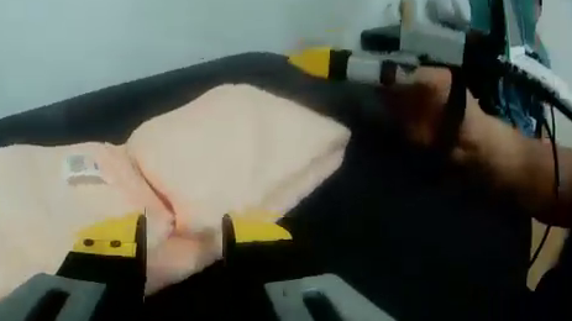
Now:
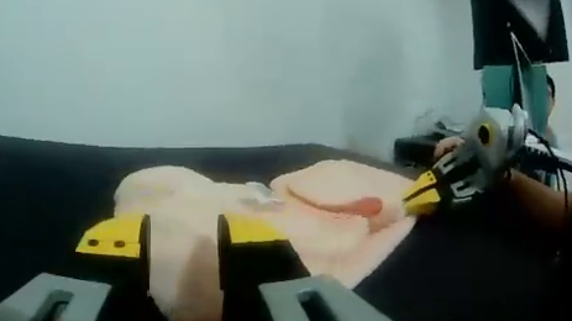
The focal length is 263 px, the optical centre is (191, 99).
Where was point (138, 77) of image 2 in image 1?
[28, 38]
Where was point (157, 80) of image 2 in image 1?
[47, 35]
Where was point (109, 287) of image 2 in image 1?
on the gripper
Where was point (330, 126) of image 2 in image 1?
[268, 31]
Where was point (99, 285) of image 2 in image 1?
on the gripper
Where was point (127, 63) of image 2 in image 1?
[14, 29]
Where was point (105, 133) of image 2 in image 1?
[17, 101]
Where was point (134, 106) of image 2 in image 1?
[33, 67]
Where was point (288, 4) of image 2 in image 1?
out of view
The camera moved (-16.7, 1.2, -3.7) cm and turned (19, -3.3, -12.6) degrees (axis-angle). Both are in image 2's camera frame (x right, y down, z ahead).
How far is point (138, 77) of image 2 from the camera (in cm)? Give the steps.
In image 1: (28, 38)
Lens distortion: too large to triangulate
Depth by eye ≈ 50.5 cm
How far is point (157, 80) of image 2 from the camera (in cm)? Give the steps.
In image 1: (47, 35)
Lens distortion: too large to triangulate
Depth by eye ≈ 51.9 cm
